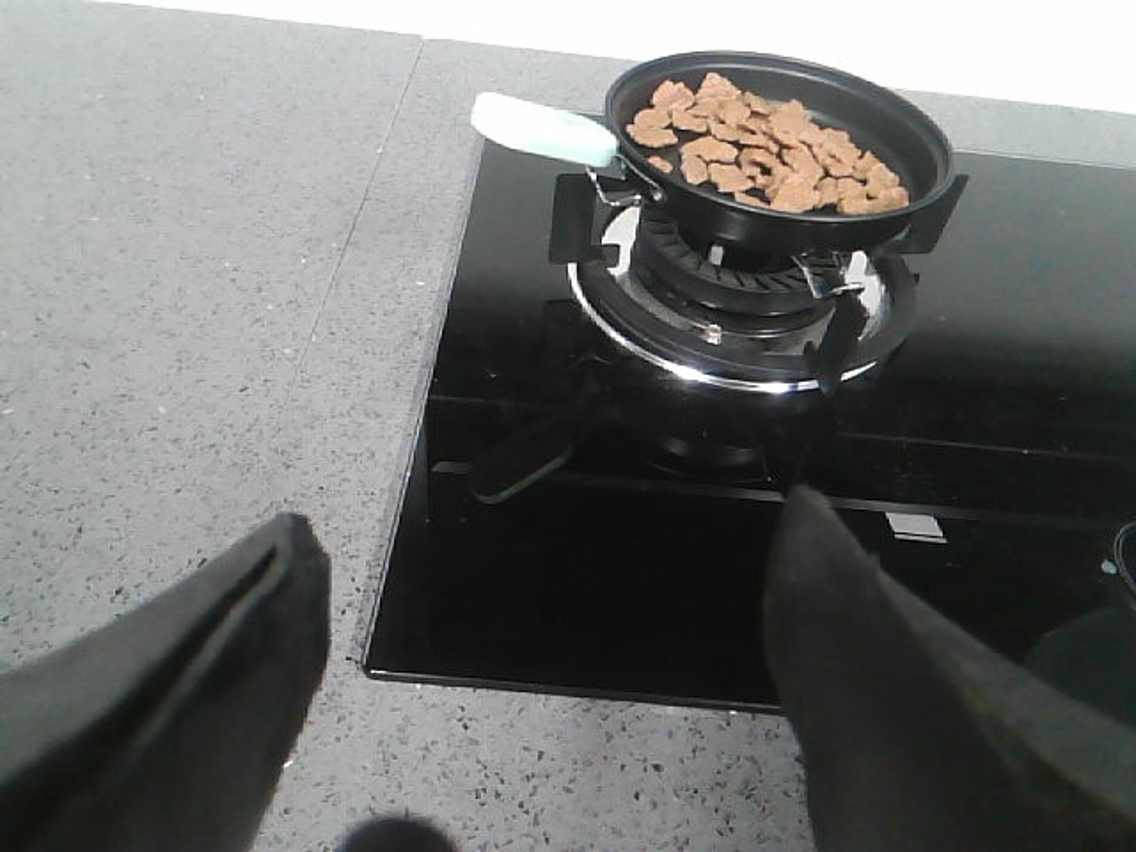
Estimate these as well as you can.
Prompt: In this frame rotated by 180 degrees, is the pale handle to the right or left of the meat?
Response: right

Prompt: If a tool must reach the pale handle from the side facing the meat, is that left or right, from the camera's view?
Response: right

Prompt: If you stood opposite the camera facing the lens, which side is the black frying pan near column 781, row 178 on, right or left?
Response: left

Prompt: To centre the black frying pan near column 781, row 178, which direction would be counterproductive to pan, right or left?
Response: left

